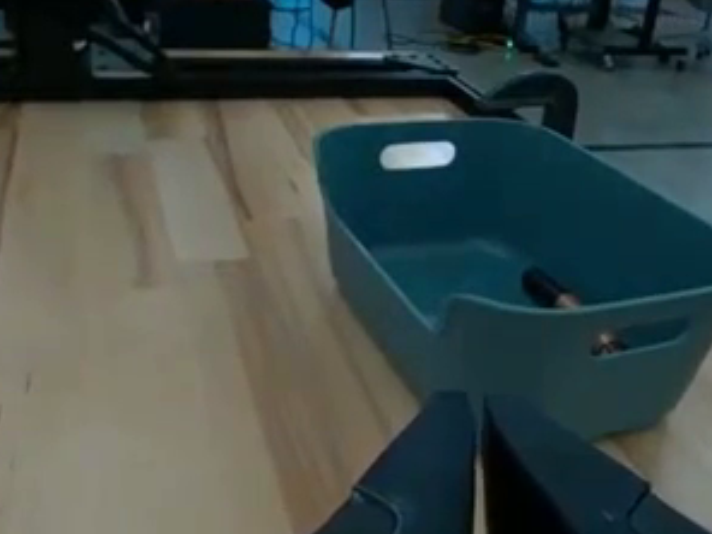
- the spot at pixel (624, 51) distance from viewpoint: 452.6 cm.
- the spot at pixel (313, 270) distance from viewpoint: 44.4 cm.
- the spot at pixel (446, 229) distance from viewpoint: 46.5 cm.
